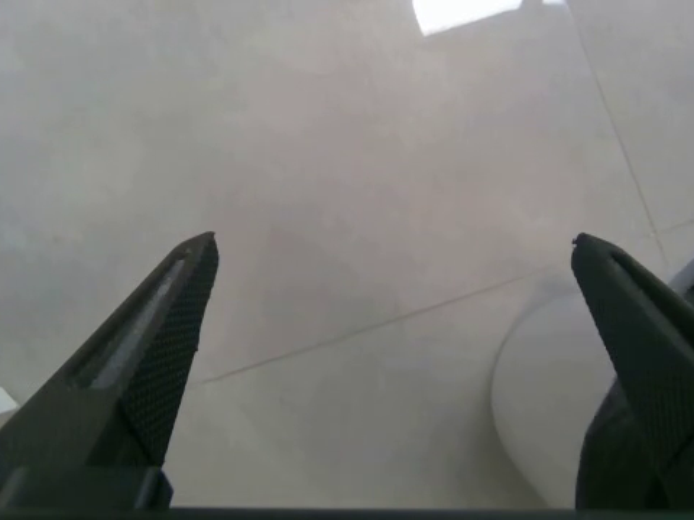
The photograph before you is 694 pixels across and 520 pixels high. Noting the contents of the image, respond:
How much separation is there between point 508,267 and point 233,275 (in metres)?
0.28

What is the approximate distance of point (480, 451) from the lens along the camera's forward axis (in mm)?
450

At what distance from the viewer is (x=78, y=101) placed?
0.48 meters

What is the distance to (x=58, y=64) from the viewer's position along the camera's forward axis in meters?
0.48

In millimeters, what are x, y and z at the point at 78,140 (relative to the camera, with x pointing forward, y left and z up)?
(473, 266, 119)

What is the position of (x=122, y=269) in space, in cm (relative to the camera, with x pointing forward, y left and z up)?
(46.1, 21.7, -0.9)

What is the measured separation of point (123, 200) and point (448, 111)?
13.46 inches

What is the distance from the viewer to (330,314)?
45.9 centimetres

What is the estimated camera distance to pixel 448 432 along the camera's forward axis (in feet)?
1.48

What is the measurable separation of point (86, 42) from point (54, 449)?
0.52 metres

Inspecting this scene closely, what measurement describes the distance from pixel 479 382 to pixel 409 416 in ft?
0.25

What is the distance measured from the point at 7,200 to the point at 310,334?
1.066 ft

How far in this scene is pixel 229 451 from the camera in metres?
0.44

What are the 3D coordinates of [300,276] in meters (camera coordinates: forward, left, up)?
(0.463, 0.045, -0.016)

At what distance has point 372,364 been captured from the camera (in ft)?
1.49

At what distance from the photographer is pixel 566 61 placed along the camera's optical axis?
51.3cm

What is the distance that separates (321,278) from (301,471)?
0.18 meters

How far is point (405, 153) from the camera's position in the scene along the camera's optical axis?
48.5 cm
